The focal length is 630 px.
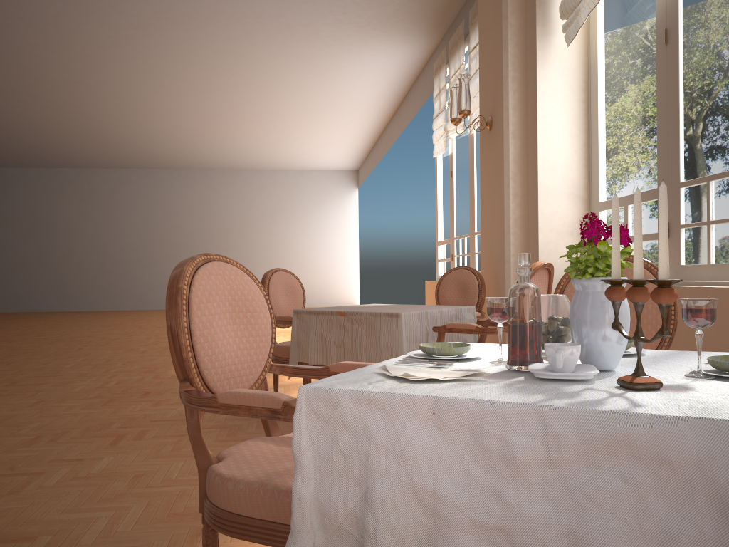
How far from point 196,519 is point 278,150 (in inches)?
551

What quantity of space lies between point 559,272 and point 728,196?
53.3 inches

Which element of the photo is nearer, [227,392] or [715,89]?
[227,392]

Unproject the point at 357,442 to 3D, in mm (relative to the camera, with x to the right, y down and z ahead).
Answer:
(-12, 262, 1025)

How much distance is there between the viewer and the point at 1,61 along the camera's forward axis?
9.01 metres

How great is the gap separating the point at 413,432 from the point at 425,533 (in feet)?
0.51

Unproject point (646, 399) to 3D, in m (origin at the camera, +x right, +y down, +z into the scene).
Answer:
(0.41, 0.17, 0.92)

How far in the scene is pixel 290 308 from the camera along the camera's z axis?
4.31m

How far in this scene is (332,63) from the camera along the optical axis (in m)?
9.28

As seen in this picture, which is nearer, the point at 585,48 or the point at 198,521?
the point at 198,521

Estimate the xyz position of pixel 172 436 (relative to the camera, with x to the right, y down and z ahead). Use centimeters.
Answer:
(-105, 85, 345)

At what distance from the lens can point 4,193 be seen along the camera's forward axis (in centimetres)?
1744

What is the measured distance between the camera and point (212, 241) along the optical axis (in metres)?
18.1

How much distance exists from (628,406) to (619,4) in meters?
3.56

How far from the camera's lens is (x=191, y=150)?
1543cm

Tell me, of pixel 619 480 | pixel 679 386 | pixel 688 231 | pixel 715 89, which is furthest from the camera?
pixel 688 231

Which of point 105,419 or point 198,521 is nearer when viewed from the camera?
point 198,521

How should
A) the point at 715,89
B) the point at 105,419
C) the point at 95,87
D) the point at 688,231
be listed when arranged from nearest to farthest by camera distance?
the point at 715,89 < the point at 688,231 < the point at 105,419 < the point at 95,87

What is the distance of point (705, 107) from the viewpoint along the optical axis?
2972 millimetres

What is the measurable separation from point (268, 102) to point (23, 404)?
8044 millimetres

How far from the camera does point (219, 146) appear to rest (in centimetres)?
1498

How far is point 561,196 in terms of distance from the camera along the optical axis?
4087mm

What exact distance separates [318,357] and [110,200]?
16015 mm
